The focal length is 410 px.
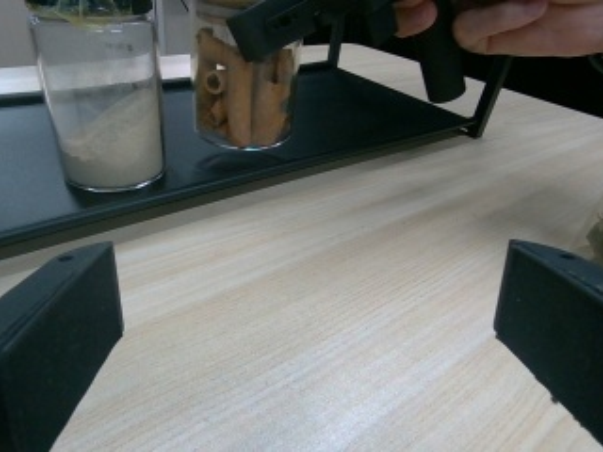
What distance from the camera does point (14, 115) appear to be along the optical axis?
0.312 metres

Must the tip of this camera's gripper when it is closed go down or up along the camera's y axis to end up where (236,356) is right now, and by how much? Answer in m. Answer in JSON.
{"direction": "down", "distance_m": 0.045}

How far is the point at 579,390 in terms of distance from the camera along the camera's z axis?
0.249ft

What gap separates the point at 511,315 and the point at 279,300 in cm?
11.6

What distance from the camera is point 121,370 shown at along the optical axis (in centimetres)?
15.1

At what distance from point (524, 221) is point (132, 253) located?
0.251 meters

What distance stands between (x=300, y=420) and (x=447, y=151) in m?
0.301

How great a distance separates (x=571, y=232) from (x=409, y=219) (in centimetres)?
10.8

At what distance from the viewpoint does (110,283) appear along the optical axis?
87mm

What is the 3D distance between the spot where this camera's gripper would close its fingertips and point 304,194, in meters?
0.170

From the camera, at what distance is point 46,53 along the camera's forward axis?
193mm

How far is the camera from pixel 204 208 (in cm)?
25.2

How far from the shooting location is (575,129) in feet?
1.545

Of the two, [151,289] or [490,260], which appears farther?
[490,260]

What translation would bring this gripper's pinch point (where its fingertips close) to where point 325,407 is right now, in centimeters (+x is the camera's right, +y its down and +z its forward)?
(0.6, 5.9, 3.6)

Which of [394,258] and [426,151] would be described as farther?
[426,151]

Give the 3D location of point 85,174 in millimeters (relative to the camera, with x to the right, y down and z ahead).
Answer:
(-124, -30, 226)

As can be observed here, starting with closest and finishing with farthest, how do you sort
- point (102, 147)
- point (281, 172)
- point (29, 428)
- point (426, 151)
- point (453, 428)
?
point (29, 428) → point (453, 428) → point (102, 147) → point (281, 172) → point (426, 151)

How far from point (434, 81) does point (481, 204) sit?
92 mm

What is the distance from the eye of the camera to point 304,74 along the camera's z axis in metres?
0.527

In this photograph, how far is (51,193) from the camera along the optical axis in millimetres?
230

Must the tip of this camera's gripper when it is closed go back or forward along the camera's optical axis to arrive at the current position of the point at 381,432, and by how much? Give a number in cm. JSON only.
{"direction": "forward", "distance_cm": 3.0}

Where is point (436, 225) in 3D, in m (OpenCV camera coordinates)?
(0.086, -0.001, 0.268)

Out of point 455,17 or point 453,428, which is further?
point 455,17

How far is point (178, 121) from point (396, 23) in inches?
7.57

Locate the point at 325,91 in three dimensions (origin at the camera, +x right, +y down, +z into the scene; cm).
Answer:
(2.6, -15.4, 46.9)

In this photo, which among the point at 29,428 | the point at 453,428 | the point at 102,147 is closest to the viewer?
the point at 29,428
